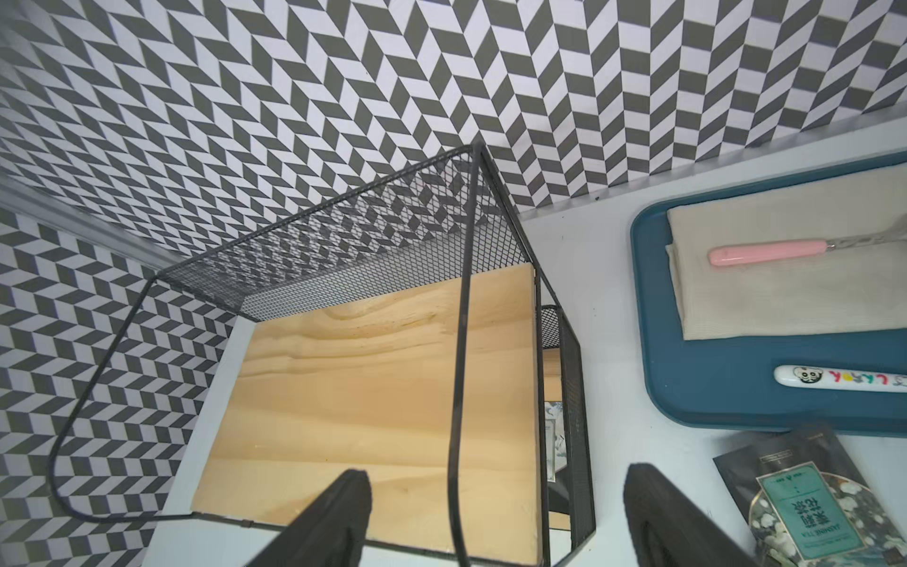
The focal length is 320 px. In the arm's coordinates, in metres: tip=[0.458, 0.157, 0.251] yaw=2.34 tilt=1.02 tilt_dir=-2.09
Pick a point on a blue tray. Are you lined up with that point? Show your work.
Blue tray: pixel (726, 392)
Going straight down, the gripper lands at: (540, 478)
Error right in the image ≈ 0.131 m
Error up in the image ≈ 0.065 m
Image right, in the arm's axes = (cos(yaw), sin(yaw)) = (cos(2.34), sin(2.34)) = (-0.696, 0.718)
Image up, in the arm's axes = (-sin(yaw), cos(yaw)) = (-0.718, -0.696)
Move = error right × image right + error up × image up = 0.131 × (-0.696, 0.718) + 0.065 × (-0.718, -0.696) = (-0.138, 0.049) m
Goal = tip + move = (0.458, 0.157) + (-0.138, 0.049) = (0.320, 0.206) m
Length of the move = √((-0.138)² + 0.049²) = 0.146 m
Lined up (within 0.02 m)? 0.146 ≥ 0.02, so no
